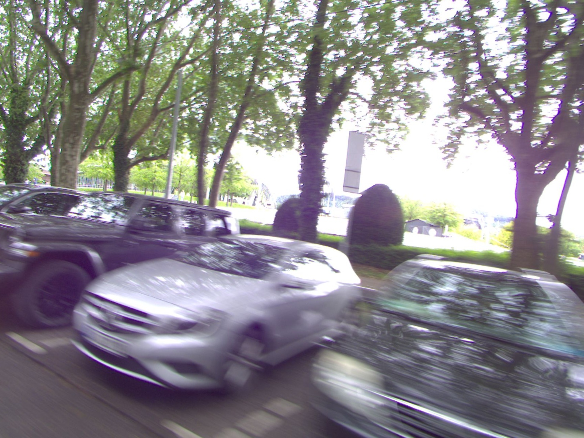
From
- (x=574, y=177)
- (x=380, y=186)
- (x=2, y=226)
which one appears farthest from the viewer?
(x=380, y=186)

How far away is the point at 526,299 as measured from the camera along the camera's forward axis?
3.55 m

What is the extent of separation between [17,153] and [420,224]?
59.0 meters

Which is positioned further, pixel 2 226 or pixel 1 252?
pixel 2 226

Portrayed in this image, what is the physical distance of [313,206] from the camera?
49.3 ft

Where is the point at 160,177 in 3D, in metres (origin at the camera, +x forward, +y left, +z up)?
(52.01, 19.28, 5.85)

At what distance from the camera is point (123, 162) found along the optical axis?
21.7 metres

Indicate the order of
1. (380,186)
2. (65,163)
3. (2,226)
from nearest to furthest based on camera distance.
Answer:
(2,226) → (65,163) → (380,186)

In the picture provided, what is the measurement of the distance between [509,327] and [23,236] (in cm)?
528

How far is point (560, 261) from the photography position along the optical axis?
18.8ft

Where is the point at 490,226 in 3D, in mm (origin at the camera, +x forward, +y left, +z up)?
(52346, -27782, -1064)

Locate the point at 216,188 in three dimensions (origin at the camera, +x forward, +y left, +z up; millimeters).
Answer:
(18329, 3858, 1485)

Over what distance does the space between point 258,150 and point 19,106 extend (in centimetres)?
2062

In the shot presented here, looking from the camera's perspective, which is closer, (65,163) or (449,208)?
(65,163)

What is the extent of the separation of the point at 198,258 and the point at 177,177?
50.3 metres

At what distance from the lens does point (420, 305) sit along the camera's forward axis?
4.00 m

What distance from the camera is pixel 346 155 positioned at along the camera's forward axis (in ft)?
24.9

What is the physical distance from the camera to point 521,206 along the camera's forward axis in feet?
38.6

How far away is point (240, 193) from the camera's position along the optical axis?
60784 millimetres

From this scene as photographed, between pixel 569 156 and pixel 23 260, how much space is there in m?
7.30

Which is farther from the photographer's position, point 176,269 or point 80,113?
point 80,113

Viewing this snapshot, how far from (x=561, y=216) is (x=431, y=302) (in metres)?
3.18

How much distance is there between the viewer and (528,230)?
459 inches
